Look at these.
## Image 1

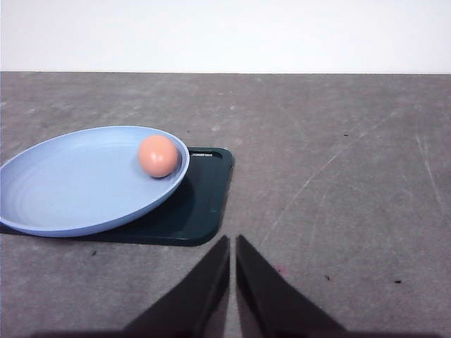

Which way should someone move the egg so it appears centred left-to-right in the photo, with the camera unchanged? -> right
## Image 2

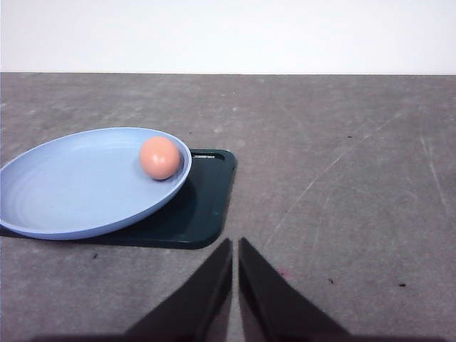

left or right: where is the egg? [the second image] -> left
